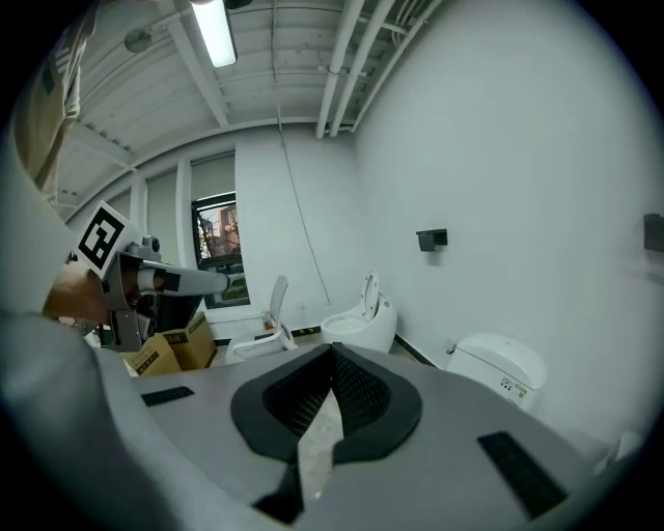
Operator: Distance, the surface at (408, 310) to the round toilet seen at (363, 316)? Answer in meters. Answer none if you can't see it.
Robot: approx 0.40 m
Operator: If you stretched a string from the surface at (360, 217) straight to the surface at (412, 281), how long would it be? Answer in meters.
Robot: roughly 1.02 m
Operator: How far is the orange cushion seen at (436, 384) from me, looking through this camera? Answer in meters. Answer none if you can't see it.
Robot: none
